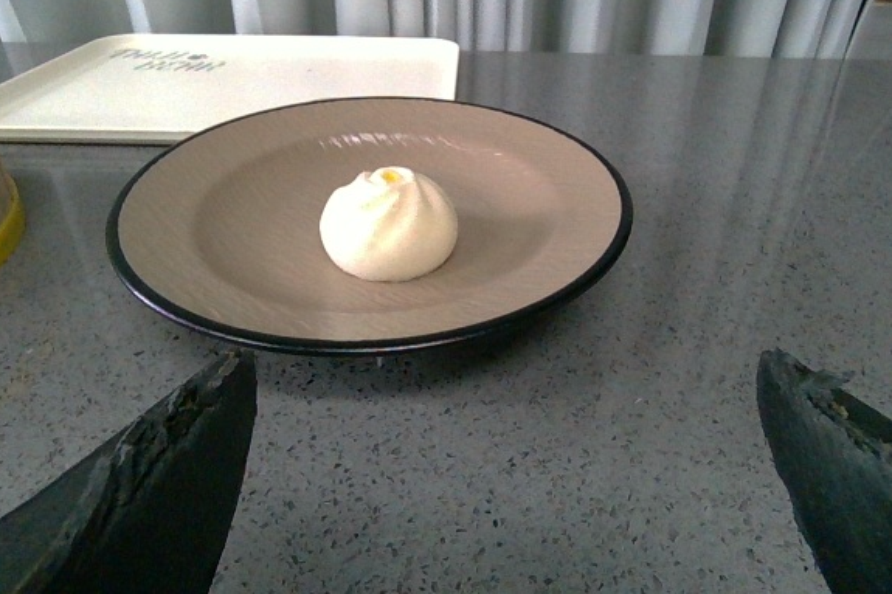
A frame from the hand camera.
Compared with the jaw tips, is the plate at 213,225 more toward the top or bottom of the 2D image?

top

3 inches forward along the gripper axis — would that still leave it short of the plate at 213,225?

yes

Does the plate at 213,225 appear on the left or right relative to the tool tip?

left

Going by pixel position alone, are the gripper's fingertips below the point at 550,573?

no

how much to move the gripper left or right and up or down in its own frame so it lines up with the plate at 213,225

4.5 inches left, 2.8 inches down

